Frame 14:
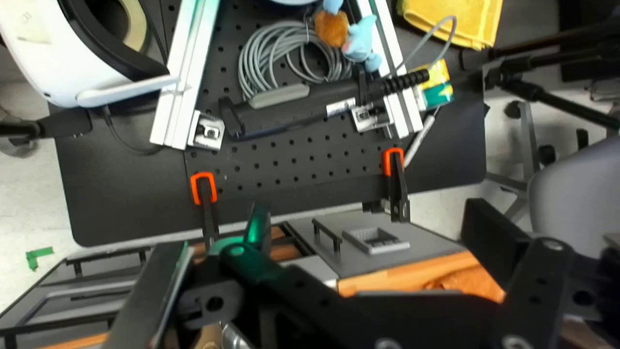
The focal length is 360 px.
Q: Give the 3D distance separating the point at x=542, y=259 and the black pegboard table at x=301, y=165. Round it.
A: 47 cm
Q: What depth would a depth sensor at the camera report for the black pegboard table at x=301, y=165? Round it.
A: 56 cm
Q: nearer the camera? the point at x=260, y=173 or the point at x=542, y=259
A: the point at x=542, y=259
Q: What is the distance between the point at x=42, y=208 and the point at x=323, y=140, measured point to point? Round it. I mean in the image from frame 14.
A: 93 cm
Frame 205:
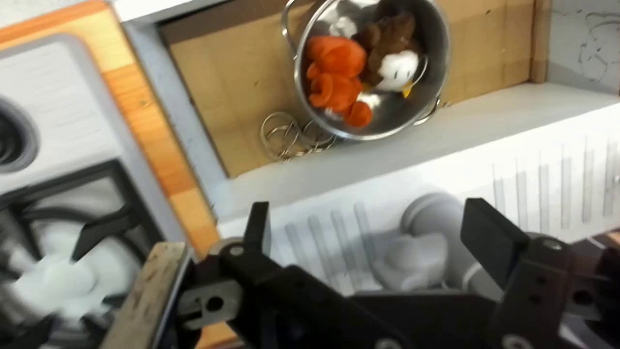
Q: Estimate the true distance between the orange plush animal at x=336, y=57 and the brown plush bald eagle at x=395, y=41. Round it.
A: 5 cm
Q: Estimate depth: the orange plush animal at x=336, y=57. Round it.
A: 28 cm
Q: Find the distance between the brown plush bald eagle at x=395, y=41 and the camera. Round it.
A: 28 cm
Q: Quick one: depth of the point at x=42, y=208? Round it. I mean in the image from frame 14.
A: 103 cm
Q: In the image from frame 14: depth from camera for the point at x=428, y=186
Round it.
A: 65 cm
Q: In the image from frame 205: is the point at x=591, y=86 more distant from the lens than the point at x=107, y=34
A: yes
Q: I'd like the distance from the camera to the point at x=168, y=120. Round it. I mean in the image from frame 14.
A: 47 cm
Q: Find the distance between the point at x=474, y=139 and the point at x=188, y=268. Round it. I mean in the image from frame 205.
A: 24 cm
